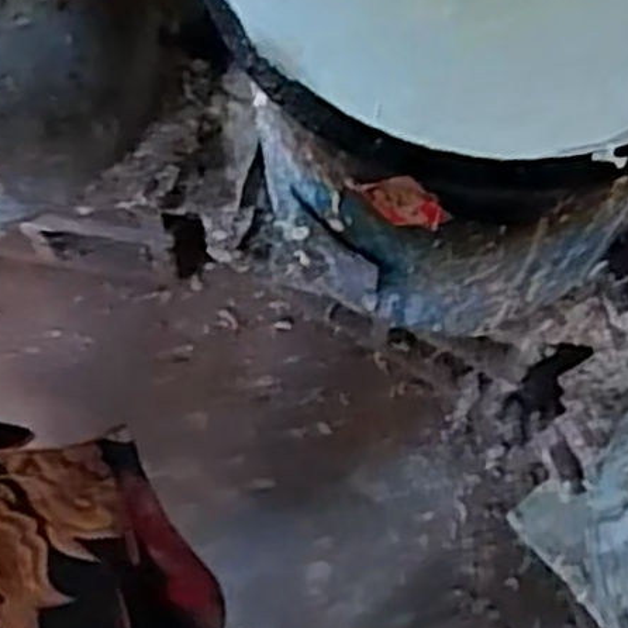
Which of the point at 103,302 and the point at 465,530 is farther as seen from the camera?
the point at 103,302

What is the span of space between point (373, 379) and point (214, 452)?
0.24 m

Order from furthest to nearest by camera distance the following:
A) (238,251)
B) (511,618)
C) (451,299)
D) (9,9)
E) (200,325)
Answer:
1. (200,325)
2. (511,618)
3. (238,251)
4. (451,299)
5. (9,9)

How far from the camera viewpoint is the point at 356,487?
1.34 meters

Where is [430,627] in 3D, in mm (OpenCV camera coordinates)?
(145, 388, 1283)

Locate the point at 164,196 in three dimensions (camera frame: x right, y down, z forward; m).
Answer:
(-0.146, -0.115, 0.976)

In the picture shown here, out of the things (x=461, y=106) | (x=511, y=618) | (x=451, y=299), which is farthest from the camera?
(x=511, y=618)

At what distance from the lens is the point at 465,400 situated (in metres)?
1.37

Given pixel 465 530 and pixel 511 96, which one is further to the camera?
pixel 465 530

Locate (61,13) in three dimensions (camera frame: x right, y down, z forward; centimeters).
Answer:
(-19.2, -22.8, 75.2)

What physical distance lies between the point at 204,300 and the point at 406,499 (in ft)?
1.30

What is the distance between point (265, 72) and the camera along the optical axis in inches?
23.25

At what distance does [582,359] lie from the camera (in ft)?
3.14

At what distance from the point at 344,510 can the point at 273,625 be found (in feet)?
0.54

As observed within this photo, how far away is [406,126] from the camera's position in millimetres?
562

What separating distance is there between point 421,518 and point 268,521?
0.20 meters

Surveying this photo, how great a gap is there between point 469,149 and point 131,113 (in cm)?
53.1

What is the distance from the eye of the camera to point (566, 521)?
92.9 centimetres

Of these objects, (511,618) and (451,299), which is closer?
(451,299)

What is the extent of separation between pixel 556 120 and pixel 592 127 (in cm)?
2.1

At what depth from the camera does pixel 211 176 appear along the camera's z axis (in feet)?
3.33

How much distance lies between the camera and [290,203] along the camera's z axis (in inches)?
32.57

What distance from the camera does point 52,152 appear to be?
891mm
